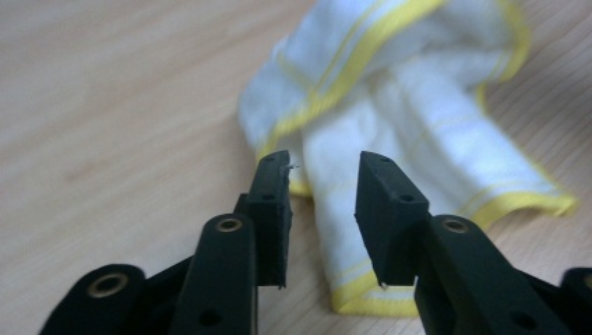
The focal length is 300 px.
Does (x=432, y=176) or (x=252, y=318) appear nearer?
(x=252, y=318)

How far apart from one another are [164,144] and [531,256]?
20.0cm

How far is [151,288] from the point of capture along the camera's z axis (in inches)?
2.37

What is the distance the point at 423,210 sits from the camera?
0.071 meters

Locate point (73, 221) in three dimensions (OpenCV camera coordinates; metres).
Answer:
(-0.113, 0.027, 0.153)

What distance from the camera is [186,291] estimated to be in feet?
0.170

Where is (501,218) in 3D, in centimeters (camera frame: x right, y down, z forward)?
(10.3, 2.5, 15.1)

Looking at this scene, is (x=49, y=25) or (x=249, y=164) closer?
(x=249, y=164)

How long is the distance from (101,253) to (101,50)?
0.530 feet

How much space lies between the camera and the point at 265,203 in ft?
0.241

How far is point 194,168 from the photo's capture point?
0.554 feet

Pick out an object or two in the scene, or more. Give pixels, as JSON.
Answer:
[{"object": "cloth", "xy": [411, 105]}]

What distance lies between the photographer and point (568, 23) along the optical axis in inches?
9.51

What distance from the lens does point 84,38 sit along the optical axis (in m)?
0.234

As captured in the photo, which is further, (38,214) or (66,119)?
(66,119)

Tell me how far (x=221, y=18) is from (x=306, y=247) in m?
0.201

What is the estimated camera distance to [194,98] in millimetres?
198
